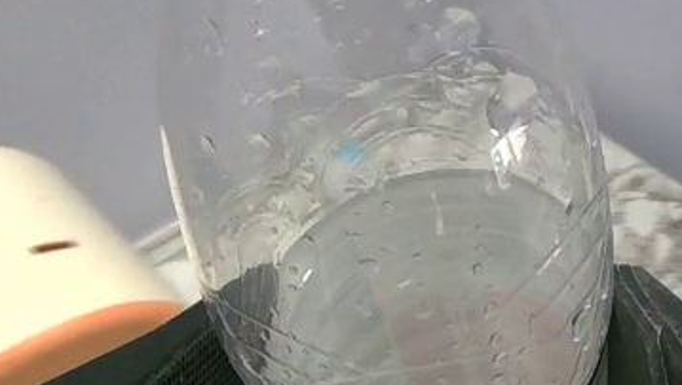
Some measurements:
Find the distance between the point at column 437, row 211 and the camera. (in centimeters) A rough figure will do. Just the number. 10
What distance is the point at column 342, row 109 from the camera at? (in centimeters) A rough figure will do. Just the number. 9
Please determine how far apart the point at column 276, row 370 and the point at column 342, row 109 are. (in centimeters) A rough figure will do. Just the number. 4
